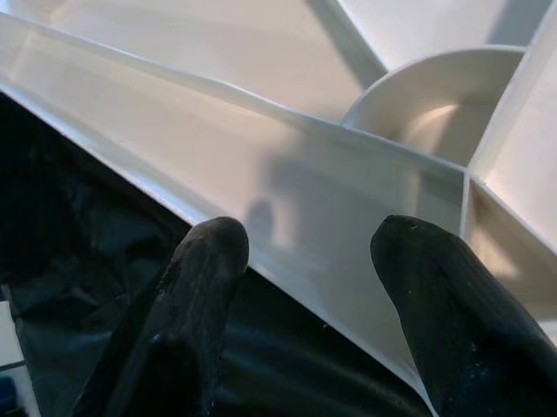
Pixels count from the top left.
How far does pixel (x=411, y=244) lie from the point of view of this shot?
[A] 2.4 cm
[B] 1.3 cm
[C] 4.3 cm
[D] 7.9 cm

[D]

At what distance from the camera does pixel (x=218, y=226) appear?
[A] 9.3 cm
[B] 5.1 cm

[A]

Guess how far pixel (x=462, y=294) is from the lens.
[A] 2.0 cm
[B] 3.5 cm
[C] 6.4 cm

[C]

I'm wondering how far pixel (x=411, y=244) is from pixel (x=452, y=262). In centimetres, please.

1.1 cm

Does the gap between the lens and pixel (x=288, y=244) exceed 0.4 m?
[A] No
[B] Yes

[A]

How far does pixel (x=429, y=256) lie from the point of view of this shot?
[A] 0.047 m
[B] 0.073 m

[B]

